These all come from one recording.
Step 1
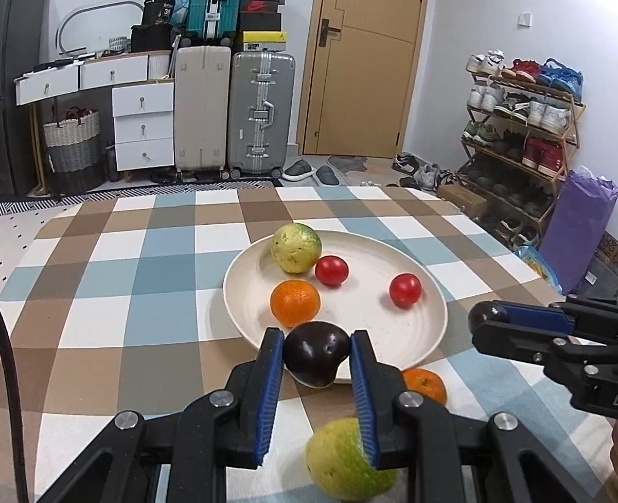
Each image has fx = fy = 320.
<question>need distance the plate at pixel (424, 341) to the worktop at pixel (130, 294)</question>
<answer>~270 millimeters</answer>
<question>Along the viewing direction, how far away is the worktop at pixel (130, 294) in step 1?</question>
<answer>~267 millimeters</answer>
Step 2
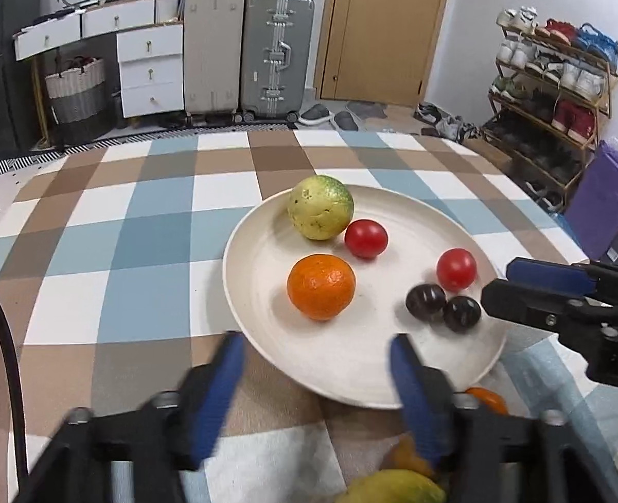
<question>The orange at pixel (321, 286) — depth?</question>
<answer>~173 millimeters</answer>
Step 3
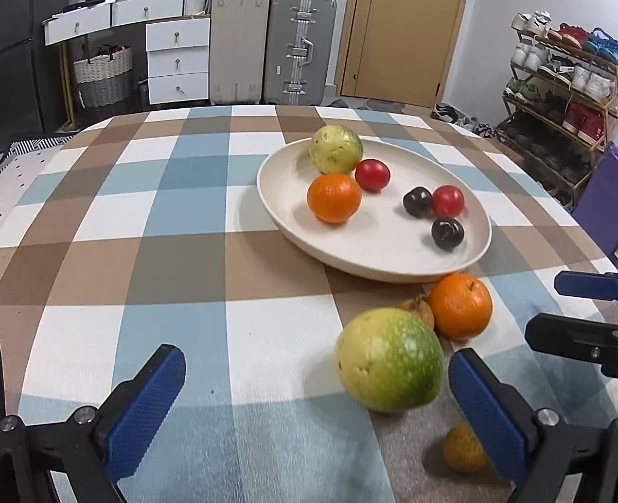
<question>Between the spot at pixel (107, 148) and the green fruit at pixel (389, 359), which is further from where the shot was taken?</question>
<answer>the spot at pixel (107, 148)</answer>
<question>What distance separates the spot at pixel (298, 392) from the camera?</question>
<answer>~147 millimeters</answer>
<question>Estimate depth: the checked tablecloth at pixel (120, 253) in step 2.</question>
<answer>~220 millimeters</answer>
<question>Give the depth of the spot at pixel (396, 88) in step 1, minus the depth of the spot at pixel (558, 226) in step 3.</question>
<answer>1930 millimeters</answer>
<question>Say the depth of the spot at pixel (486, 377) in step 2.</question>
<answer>~174 millimeters</answer>
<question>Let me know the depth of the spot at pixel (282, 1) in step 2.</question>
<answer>~1174 millimeters</answer>
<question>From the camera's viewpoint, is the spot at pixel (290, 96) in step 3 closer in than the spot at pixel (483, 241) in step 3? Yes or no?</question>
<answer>no</answer>
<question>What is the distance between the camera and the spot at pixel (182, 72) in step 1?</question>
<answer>~1348 millimeters</answer>
